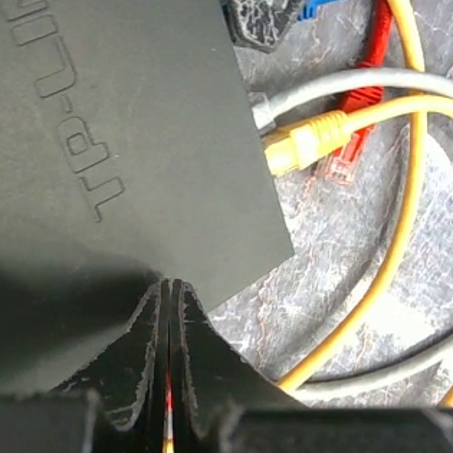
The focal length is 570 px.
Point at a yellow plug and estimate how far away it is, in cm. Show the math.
Pixel: (298, 145)
Edges: (300, 121), (315, 162)
Size in pixels = √((315 - 300)² + (162 - 121)²) = 44 px
Real size ≈ 1.4 cm
Depth = focal length · real size / size in pixels = 570 · 1.4 / 44 = 18.1 cm
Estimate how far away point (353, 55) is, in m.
0.201
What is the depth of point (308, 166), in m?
0.202
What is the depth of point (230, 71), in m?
0.147
